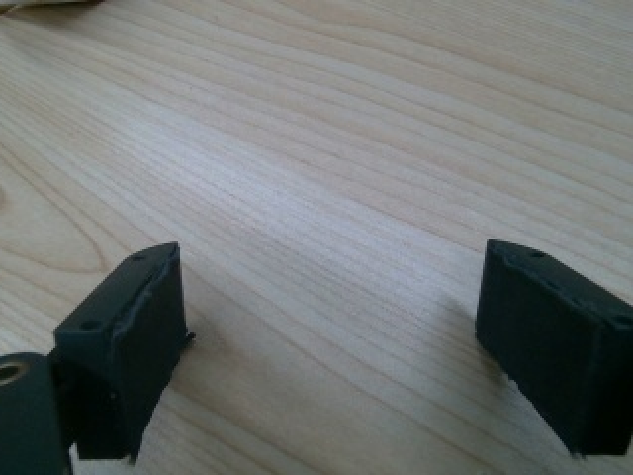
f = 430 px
nearer to lens (the spot at pixel (359, 242) / the spot at pixel (382, 446)): The spot at pixel (382, 446).
d(the spot at pixel (266, 72), the spot at pixel (626, 285)): 12.4 cm.
sensor-to-spot at pixel (289, 398) distance: 9.6 cm.
